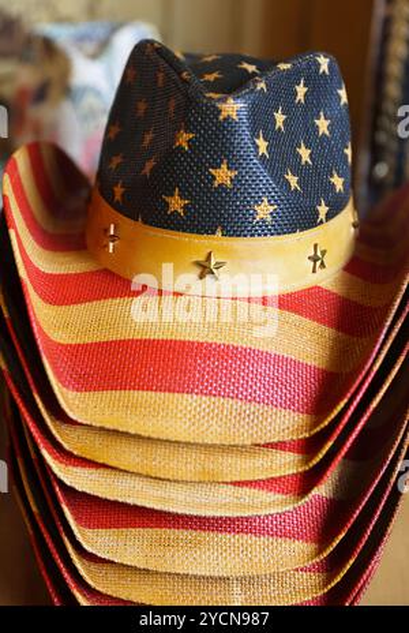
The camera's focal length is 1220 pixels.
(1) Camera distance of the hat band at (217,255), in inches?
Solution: ~30.7 in
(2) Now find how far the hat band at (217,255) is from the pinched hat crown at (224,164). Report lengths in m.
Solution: ~0.058 m
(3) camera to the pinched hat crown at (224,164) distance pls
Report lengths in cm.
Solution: ~77.3 cm
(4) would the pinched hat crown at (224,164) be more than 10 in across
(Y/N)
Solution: N
